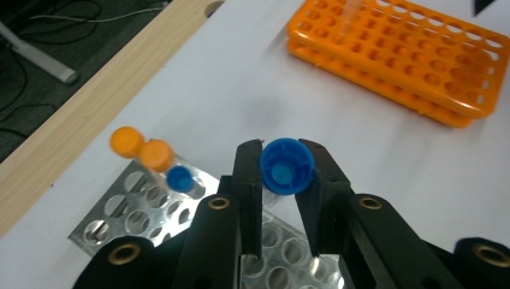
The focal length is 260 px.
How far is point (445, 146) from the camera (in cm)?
30.3
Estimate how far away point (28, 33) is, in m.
1.331
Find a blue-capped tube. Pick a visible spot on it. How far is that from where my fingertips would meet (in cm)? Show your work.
Where the fingertips would meet: at (278, 159), depth: about 11.2 cm
Blue-capped tube: at (286, 166), depth: about 8.4 cm
Ahead = object depth - fingertip depth = 8.4 - 11.2 = -2.8 cm
Right of the fingertips: about 0.0 cm
Down from the fingertips: about 0.1 cm
Total distance = sqrt(ahead^2 + right^2 + down^2) = sqrt((-2.8)^2 + 0.0^2 + 0.1^2) = 2.8 cm
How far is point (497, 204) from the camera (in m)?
0.275
